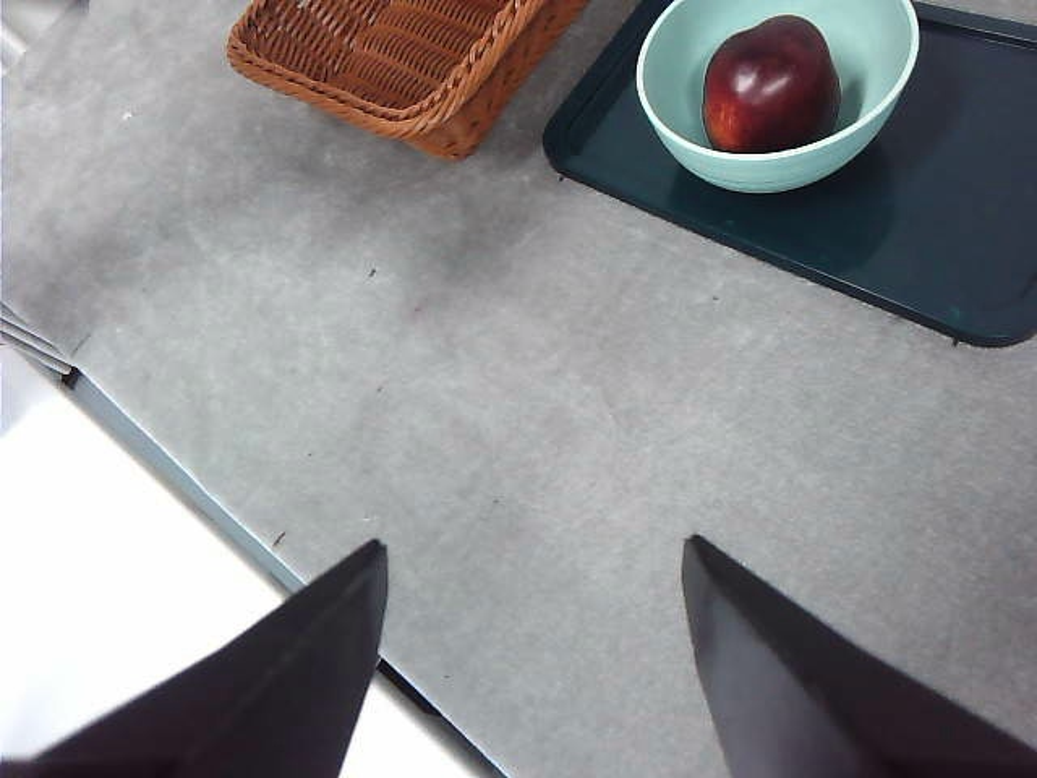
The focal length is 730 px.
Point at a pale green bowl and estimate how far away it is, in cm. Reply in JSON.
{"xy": [674, 89], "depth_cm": 36.7}
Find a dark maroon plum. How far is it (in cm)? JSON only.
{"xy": [770, 86], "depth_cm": 32.3}
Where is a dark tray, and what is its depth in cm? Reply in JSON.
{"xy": [956, 213], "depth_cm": 33.0}
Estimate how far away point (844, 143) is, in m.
0.310
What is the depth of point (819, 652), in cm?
8.4
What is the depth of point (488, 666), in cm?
31.6
